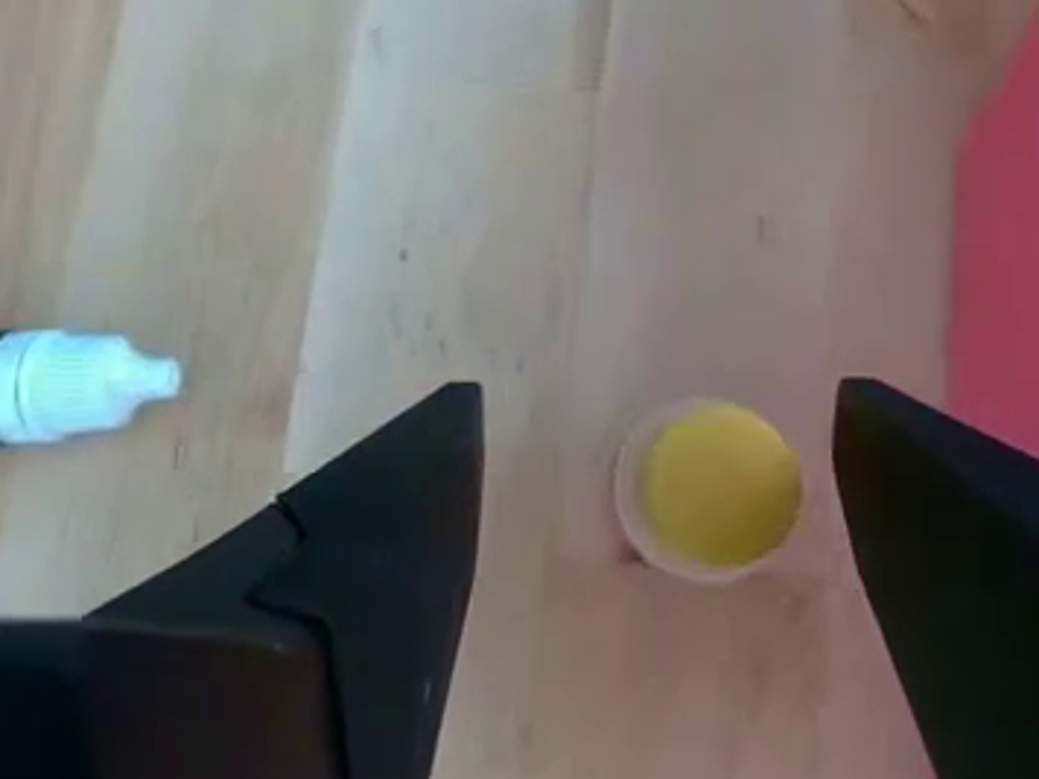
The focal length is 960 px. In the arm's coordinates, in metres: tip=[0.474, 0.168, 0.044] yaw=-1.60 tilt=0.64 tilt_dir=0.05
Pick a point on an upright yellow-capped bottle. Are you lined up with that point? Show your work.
Upright yellow-capped bottle: pixel (713, 485)
Going straight down, the gripper lands at: (683, 430)
Offset right in the image: about 0.002 m
Offset up in the image: about -0.007 m
Image right, in the arm's axes = (cos(yaw), sin(yaw)) = (cos(-1.60), sin(-1.60)) = (-0.029, -1.000)
Image up, in the arm's axes = (-sin(yaw), cos(yaw)) = (1.000, -0.029)
Move = offset right * image right + offset up * image up = 0.002 * (-0.029, -1.000) + (-0.007) * (1.000, -0.029) = (-0.007, -0.002) m
Goal = tip + move = (0.474, 0.168) + (-0.007, -0.002) = (0.467, 0.166) m
Length of the move = sqrt((-0.007)^2 + (-0.002)^2) = 0.007 m
Lined up (within 0.02 m)? 0.007 < 0.02, so yes
